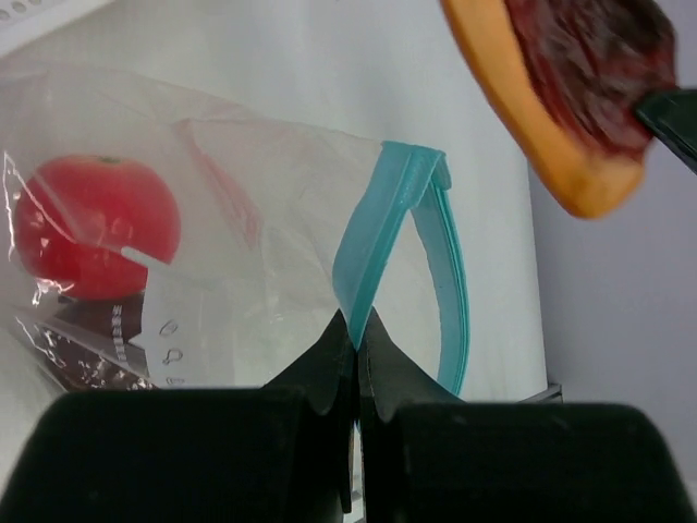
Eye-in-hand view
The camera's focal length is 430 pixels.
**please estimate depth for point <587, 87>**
Point <587, 87> is at a depth of 0.203 m.

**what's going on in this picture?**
a dark gripper is holding the teal edge of a clear plastic bag with a round red item and a dark packet in it, while something tan with a glossy dark red top is held near the upper right.

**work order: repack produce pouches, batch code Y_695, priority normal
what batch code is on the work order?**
the batch code is Y_695.

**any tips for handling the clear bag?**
hold it gently by its rim and keep the opening wide so the thin plastic doesn't tear or fold shut.

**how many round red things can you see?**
there's just one.

